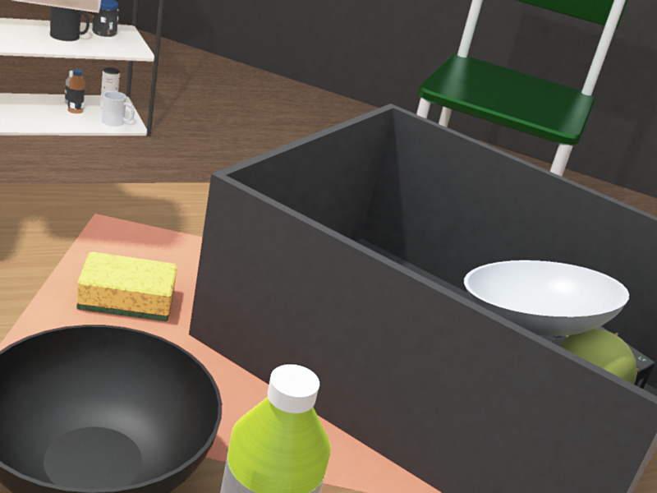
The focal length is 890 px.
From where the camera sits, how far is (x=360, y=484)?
712 mm

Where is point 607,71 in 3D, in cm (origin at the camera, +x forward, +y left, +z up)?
(309.9, -97.0, 61.0)

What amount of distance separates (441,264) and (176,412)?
0.401 meters

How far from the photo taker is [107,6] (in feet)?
9.004

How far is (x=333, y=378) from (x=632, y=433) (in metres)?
0.248

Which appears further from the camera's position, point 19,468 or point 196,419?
point 196,419

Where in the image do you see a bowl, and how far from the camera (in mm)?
(547,296), 778 mm

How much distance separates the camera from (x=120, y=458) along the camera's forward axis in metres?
0.681

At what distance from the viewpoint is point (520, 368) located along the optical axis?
0.641m

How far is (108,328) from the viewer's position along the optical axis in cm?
71.8

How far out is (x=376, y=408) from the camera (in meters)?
0.732

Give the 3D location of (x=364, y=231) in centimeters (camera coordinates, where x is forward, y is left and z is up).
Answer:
(104.8, -4.2, 1.8)

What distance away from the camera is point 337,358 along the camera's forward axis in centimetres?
73.8

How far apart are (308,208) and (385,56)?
256.2 cm

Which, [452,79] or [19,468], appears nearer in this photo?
[19,468]

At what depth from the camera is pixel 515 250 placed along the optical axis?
943 mm

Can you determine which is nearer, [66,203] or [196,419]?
[196,419]

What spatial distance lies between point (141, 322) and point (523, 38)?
2.603m
